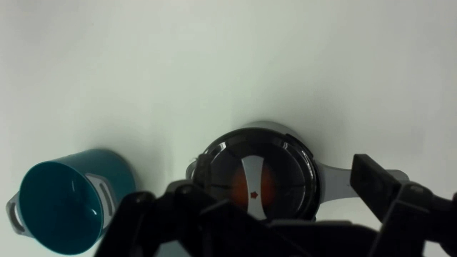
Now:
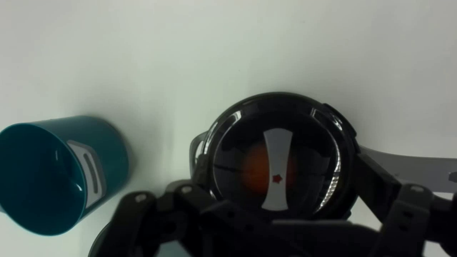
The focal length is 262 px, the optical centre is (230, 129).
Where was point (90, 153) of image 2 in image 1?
[104, 182]
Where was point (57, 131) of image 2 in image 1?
[76, 165]
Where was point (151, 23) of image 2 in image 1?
[148, 70]
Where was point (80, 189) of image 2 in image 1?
[95, 213]
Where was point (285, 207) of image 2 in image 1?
[264, 217]
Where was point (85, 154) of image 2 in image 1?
[100, 184]
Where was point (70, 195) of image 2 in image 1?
[85, 218]
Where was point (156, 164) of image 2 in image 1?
[159, 187]
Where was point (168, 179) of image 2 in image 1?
hidden
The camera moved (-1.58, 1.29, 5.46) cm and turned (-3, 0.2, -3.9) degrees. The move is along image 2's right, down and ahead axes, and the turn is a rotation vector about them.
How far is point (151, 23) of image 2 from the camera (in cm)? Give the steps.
In image 1: (148, 70)
Lens distortion: small
Corrected for the turn = (148, 70) rotated by (3, -0.2, 3.9) degrees = (151, 50)
Shift in y = 50 − 23 = 27 px
Pixels from centre = 50 − 129 = -79 px
Depth = (focal length × move down − pixels from centre × move ahead) ÷ shift = (262 × 1.29 − (-79) × 5.46) ÷ 27 = (337.98 − (-431.34)) ÷ 27 = 769.32 ÷ 27 = 28.5 cm
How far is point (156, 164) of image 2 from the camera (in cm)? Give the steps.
In image 1: (159, 187)
Lens distortion: small
Corrected for the turn = (159, 187) rotated by (3, -0.2, 3.9) degrees = (155, 168)
Shift in y = 168 − 164 = 4 px, too small to triangulate
Depth ≈ 31.5 cm
